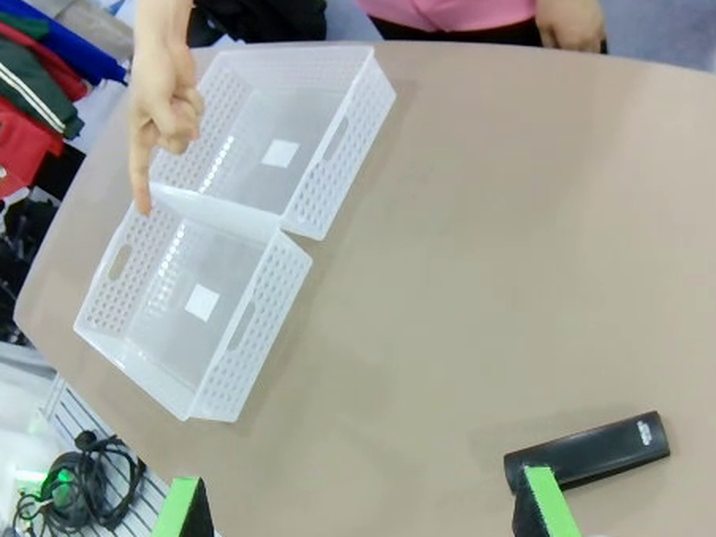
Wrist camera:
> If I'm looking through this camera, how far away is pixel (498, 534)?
approximately 39.7 centimetres
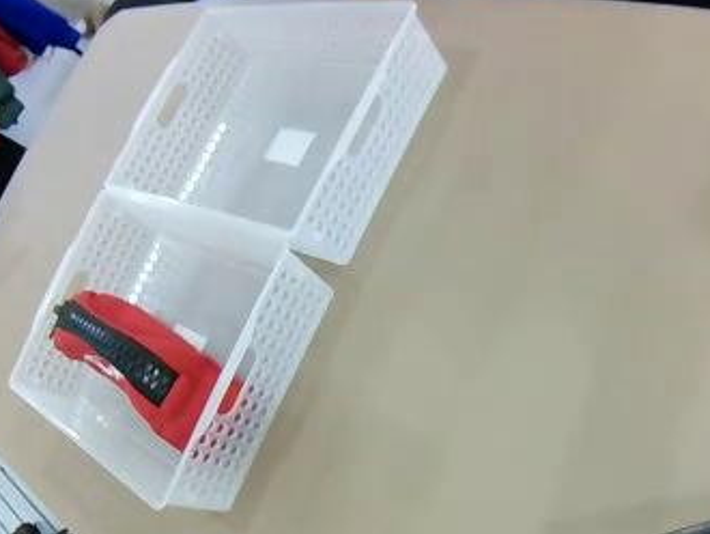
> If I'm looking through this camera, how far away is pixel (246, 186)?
approximately 73.3 centimetres
